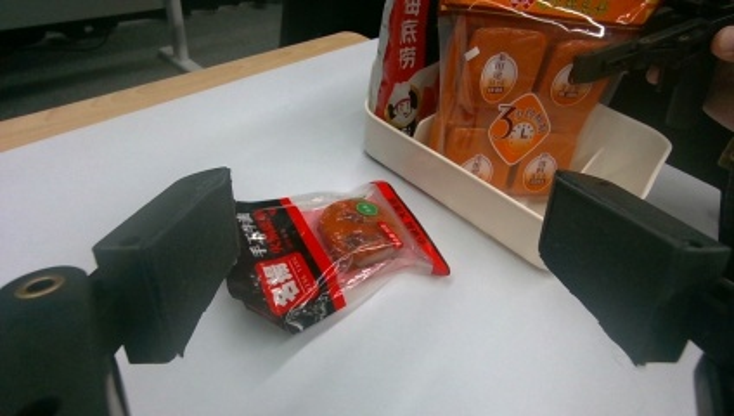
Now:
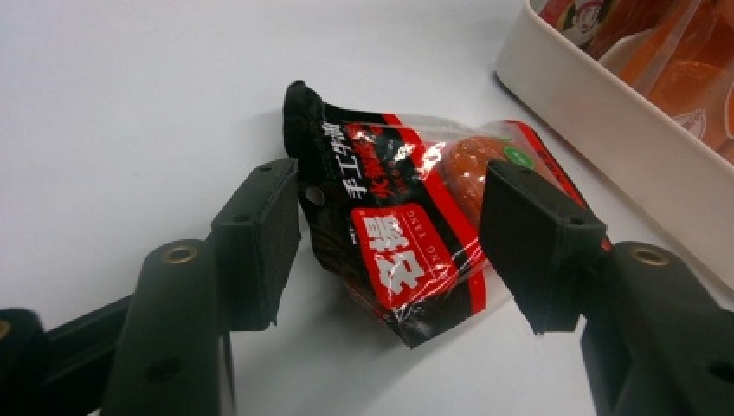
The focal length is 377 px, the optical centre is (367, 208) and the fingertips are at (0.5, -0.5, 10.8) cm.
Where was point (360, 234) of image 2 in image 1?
[260, 277]
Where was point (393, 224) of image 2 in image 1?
[283, 267]
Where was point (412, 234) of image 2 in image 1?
[294, 271]
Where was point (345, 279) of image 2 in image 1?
[247, 303]
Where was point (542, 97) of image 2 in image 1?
[394, 162]
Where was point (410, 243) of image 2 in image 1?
[292, 276]
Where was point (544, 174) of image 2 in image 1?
[388, 215]
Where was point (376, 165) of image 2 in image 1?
[273, 234]
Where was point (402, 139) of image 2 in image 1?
[288, 214]
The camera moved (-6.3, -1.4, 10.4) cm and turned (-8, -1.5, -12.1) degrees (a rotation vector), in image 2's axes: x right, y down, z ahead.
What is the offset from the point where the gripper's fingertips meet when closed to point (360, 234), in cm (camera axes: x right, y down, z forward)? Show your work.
Match in image 1: (260, 277)
Lens distortion: small
Without the rotation = (260, 277) rotated by (8, 1.5, 12.1) degrees = (265, 201)
Disparity in x = 265 - 360 = -95 px
Pixels from centre = 265 - 367 = -102 px
Depth = (focal length × move right - pixels from centre × move ahead) / disparity = (377 × (-6.3) - (-102) × 10.4) / (-95) = (-2375.1 - (-1060.8)) / (-95) = -1314.3 / (-95) = 13.8 cm
Right of the camera = (x - centre x) × depth / focal length = (360 - 367) × 13.8 / 377 = -0.3 cm
Down from the camera = (y - centre y) × depth / focal length = (234 - 208) × 13.8 / 377 = 1.0 cm
Offset = (right, down, depth) - fingertips = (-0.3, 1.0, 13.8) - (0.5, -0.5, 10.8) = (-0.8, 1.5, 3.0) cm
Would closing now pinch that exact spot? no
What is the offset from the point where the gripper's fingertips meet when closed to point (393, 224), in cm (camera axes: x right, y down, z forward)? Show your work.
Match in image 1: (283, 267)
Lens distortion: small
Without the rotation = (283, 267) rotated by (8, 1.5, 12.1) degrees = (289, 197)
Disparity in x = 289 - 393 = -104 px
Pixels from centre = 289 - 367 = -78 px
Depth = (focal length × move right - pixels from centre × move ahead) / disparity = (377 × (-6.3) - (-78) × 10.4) / (-104) = (-2375.1 - (-811.2)) / (-104) = -1563.9 / (-104) = 15.0 cm
Right of the camera = (x - centre x) × depth / focal length = (393 - 367) × 15.0 / 377 = 1.0 cm
Down from the camera = (y - centre y) × depth / focal length = (224 - 208) × 15.0 / 377 = 0.6 cm
Offset = (right, down, depth) - fingertips = (1.0, 0.6, 15.0) - (0.5, -0.5, 10.8) = (0.5, 1.1, 4.2) cm
Would closing now pinch that exact spot? no
